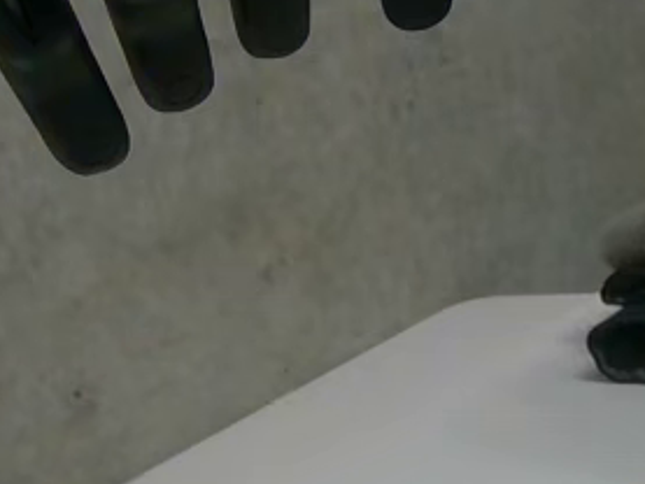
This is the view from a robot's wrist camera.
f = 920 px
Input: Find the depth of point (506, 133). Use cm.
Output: 105.4 centimetres
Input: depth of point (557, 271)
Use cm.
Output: 110.7 centimetres
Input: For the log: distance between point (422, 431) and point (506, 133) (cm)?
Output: 51.7 centimetres
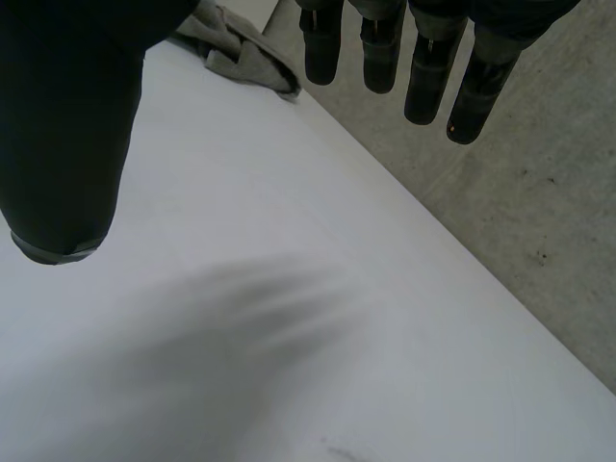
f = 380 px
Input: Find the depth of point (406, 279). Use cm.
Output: 42.0 centimetres
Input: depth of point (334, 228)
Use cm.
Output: 41.3 centimetres
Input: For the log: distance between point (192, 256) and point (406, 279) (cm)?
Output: 25.1 centimetres
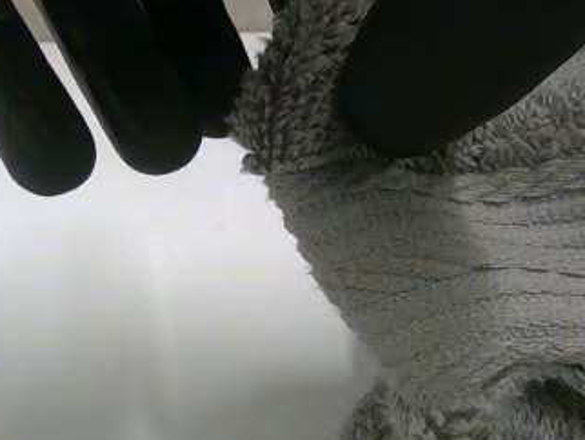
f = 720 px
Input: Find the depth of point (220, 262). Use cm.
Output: 28.9 centimetres
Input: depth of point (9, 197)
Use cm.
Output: 33.5 centimetres
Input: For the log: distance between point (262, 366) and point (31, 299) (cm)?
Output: 9.3 centimetres
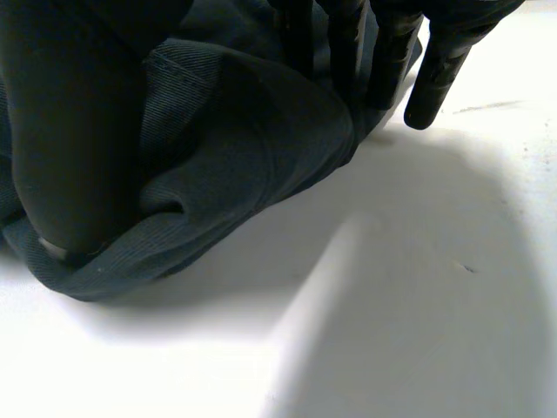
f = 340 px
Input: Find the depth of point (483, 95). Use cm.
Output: 20.4 centimetres
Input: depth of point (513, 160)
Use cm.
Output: 14.2 centimetres
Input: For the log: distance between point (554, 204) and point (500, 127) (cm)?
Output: 6.3 centimetres
